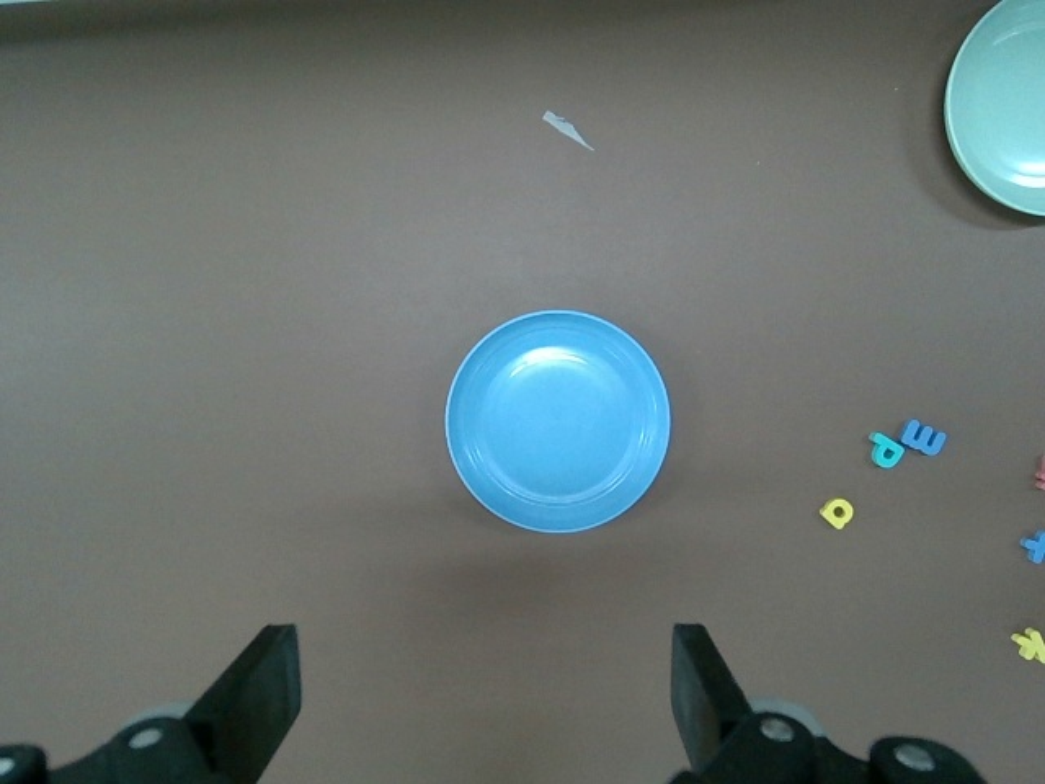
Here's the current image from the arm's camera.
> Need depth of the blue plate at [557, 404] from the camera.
22.6 in
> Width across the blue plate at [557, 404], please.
7.7 in
